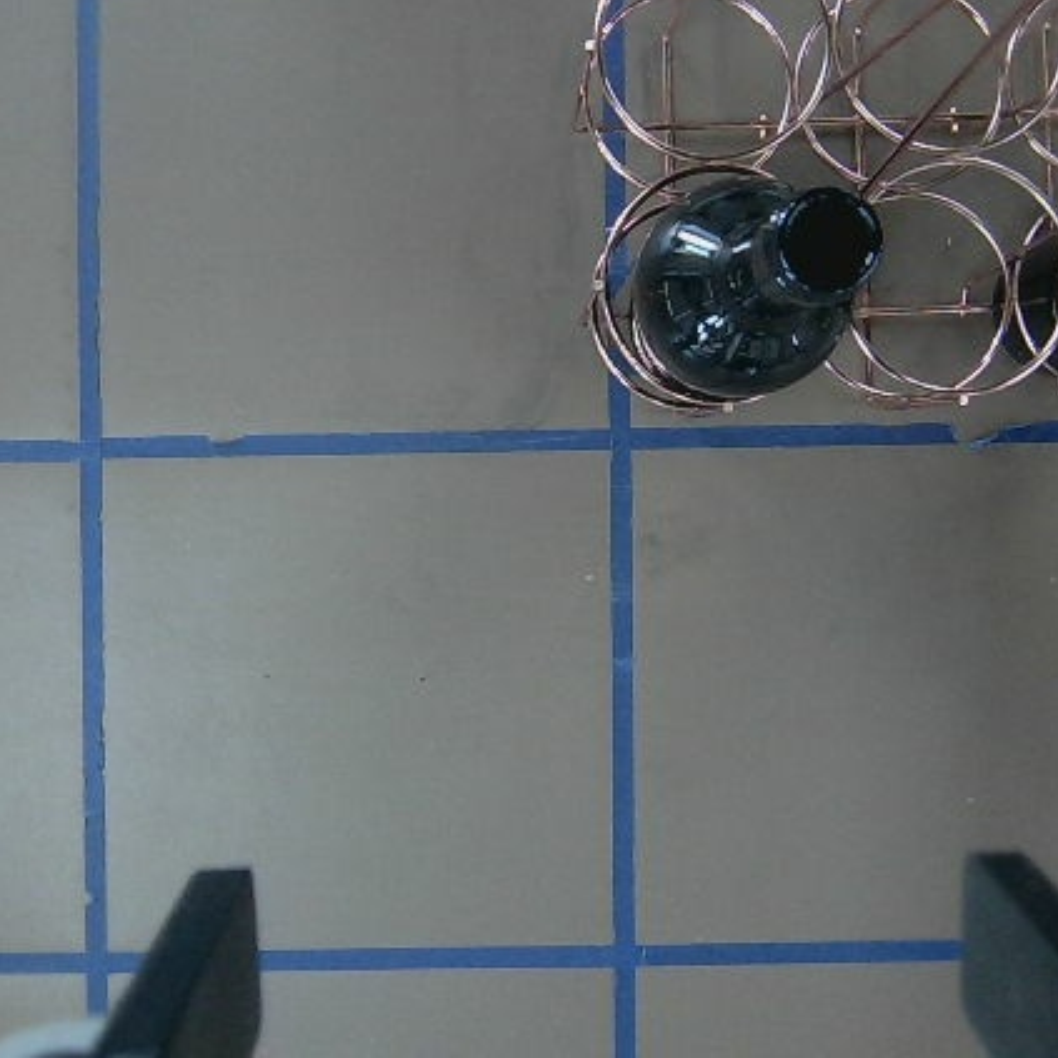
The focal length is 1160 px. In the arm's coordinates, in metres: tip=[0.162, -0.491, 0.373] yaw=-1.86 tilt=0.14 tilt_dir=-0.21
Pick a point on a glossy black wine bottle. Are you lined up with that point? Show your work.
Glossy black wine bottle: at (729, 301)
Where the gripper would land: (556, 622)
Offset right in the image ≈ 0.052 m
Offset up in the image ≈ 0.113 m
Image right, in the arm's axes = (cos(yaw), sin(yaw)) = (cos(-1.86), sin(-1.86)) = (-0.285, -0.958)
Image up, in the arm's axes = (-sin(yaw), cos(yaw)) = (0.958, -0.285)
Move = offset right × image right + offset up × image up = 0.052 × (-0.285, -0.958) + 0.113 × (0.958, -0.285) = (0.093, -0.082) m
Target = tip + move = (0.162, -0.491) + (0.093, -0.082) = (0.255, -0.573) m
Length of the move = √(0.093² + (-0.082)²) = 0.124 m
Lined up (within 0.02 m)? 0.124 ≥ 0.02, so no
